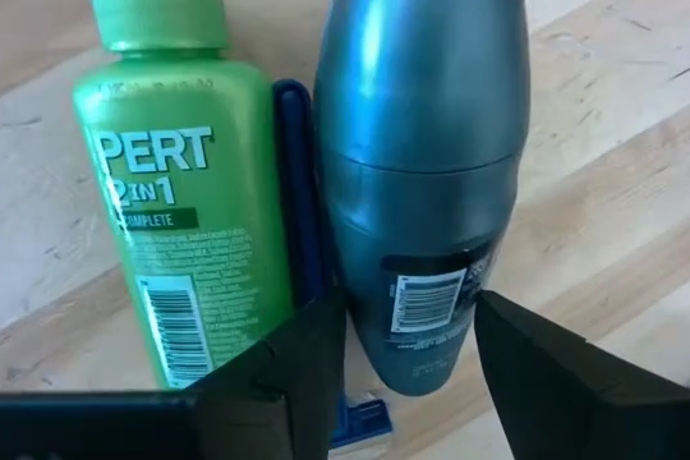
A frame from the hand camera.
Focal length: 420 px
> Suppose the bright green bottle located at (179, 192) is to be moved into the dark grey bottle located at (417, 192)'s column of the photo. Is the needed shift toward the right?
Yes
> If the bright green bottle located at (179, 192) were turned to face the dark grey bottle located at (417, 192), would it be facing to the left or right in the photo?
Right
